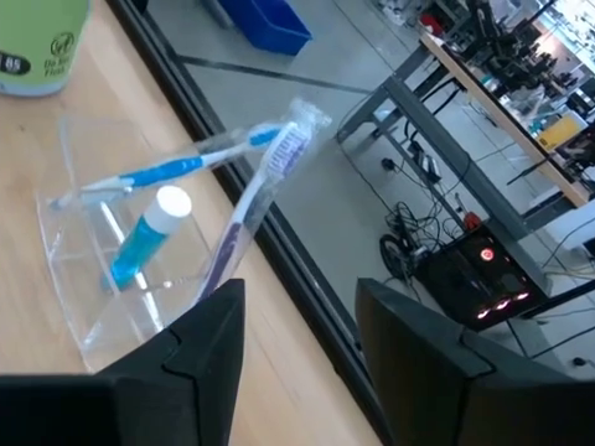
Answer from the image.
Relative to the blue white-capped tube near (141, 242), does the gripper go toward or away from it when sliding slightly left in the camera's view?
Toward
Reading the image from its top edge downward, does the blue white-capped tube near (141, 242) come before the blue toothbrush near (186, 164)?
No
